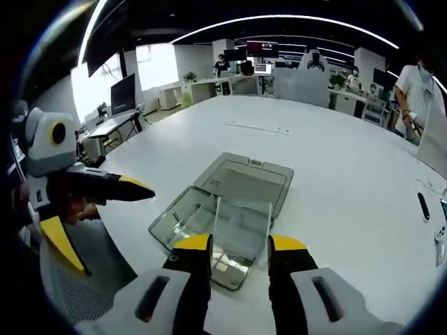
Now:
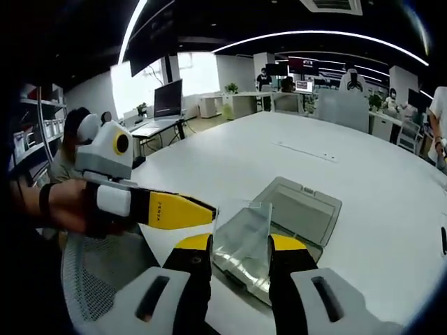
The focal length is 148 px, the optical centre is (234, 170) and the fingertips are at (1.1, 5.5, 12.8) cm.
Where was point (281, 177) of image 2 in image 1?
[227, 153]
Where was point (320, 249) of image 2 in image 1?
[271, 219]
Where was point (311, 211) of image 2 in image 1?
[261, 183]
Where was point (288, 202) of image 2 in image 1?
[236, 176]
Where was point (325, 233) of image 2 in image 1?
[276, 203]
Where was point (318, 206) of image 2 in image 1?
[269, 177]
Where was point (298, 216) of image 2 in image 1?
[246, 189]
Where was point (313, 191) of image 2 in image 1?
[261, 162]
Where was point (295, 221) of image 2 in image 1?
[244, 194]
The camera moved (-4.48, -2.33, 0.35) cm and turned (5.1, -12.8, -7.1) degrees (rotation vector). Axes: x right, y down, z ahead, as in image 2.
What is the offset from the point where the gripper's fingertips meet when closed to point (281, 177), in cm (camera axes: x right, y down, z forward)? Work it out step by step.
In image 1: (227, 153)
Lens distortion: too large to triangulate
Depth ≈ 33.3 cm
Right of the camera ≈ 10.8 cm
Down from the camera ≈ 1.6 cm
From the fingertips = (right, down, depth) - fingertips = (10.8, 1.6, 33.3) - (1.1, 5.5, 12.8) = (9.7, -3.9, 20.5) cm
Would the fingertips close on that exact spot? no
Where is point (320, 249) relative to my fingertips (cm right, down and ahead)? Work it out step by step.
In image 1: (271, 219)
Lens distortion: too large to triangulate
Depth ≈ 17.4 cm
Right of the camera ≈ 13.0 cm
Down from the camera ≈ 12.0 cm
From the fingertips = (right, down, depth) - fingertips = (13.0, 12.0, 17.4) - (1.1, 5.5, 12.8) = (11.9, 6.5, 4.6) cm
Would the fingertips close on that exact spot? no
